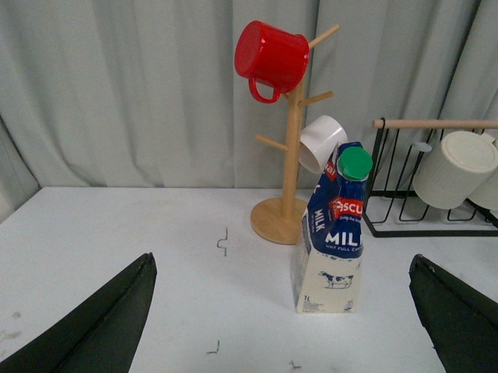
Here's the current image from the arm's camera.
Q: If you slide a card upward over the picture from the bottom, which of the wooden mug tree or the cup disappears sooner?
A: the wooden mug tree
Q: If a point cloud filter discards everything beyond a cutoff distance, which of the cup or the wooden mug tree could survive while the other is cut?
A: the cup
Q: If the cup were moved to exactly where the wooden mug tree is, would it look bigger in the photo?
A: no
